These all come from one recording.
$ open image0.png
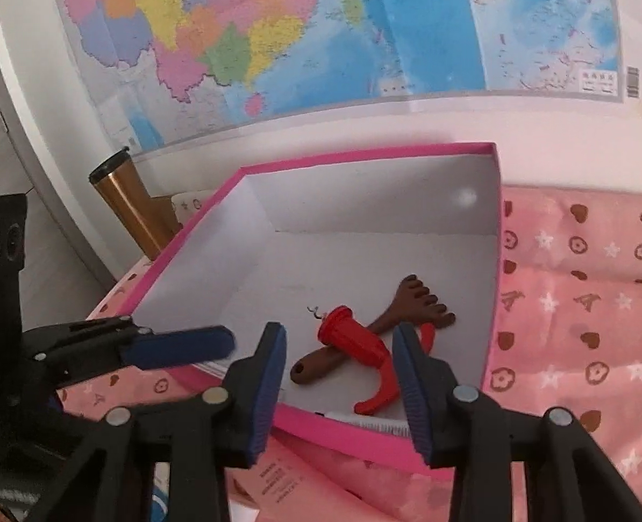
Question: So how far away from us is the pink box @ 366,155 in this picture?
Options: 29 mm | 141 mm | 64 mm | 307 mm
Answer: 307 mm

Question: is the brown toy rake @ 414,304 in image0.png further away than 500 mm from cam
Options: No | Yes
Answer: No

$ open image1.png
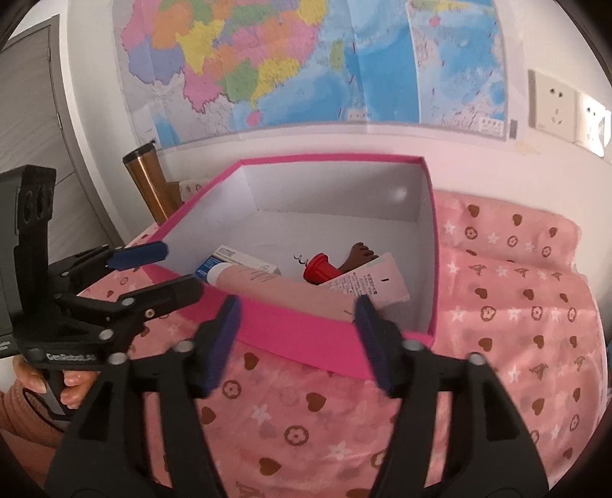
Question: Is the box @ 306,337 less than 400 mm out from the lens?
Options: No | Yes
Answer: Yes

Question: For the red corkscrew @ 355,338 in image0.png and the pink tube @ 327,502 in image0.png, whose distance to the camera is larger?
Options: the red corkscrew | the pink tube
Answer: the red corkscrew

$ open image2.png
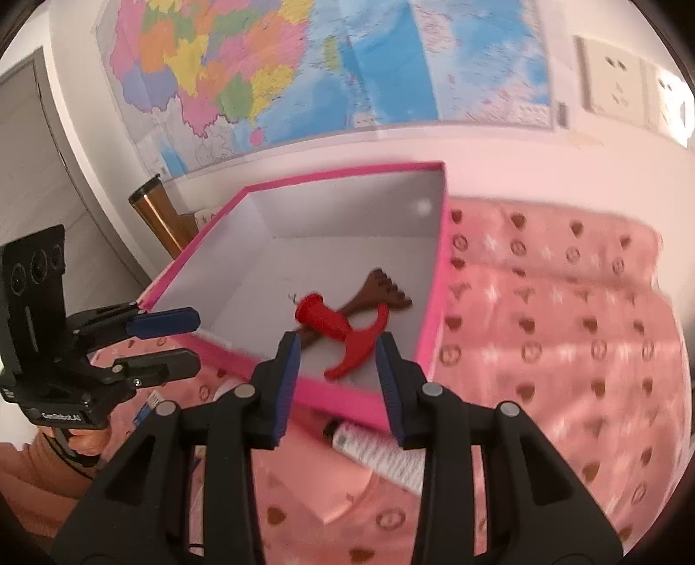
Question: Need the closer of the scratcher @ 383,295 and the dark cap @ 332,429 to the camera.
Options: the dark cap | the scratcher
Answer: the dark cap

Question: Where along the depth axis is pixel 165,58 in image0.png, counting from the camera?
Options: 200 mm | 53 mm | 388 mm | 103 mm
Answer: 388 mm

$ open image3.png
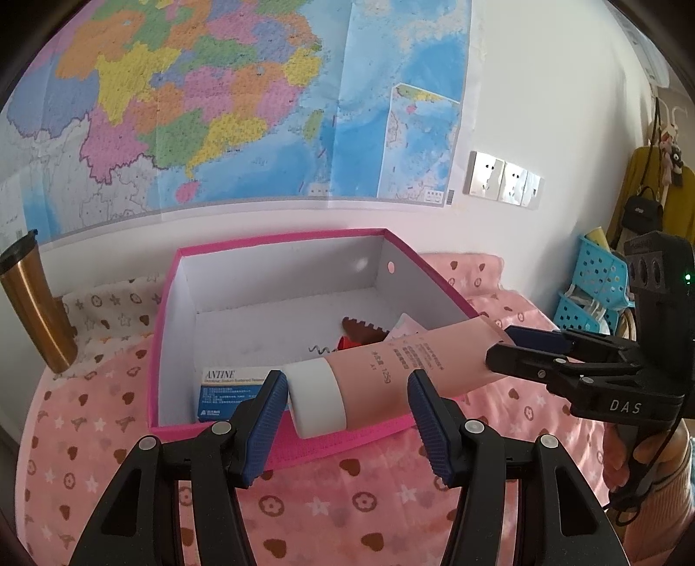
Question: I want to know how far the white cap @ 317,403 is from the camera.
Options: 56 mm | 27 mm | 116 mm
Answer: 116 mm

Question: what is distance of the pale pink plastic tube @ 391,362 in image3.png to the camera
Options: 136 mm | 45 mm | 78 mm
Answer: 136 mm

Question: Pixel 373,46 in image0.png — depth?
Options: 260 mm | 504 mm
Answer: 260 mm

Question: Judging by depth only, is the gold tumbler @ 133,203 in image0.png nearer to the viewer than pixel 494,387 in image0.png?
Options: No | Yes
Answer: No

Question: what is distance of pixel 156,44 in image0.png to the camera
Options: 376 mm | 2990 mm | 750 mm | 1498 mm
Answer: 376 mm

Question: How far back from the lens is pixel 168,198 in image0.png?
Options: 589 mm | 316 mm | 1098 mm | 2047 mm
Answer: 589 mm

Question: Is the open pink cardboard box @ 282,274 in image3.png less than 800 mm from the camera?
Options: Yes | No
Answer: Yes

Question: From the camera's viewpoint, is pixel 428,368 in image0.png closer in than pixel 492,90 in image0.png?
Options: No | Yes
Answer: Yes

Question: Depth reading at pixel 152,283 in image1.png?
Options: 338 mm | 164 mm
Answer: 338 mm

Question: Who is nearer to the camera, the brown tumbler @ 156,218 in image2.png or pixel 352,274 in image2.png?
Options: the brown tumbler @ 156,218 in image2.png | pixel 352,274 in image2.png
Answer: pixel 352,274 in image2.png

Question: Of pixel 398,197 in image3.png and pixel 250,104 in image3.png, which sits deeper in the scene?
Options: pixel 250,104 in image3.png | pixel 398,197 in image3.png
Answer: pixel 398,197 in image3.png

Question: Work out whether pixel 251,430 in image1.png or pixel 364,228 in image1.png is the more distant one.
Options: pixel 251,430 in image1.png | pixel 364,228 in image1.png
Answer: pixel 364,228 in image1.png

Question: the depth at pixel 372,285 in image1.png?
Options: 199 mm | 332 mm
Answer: 199 mm

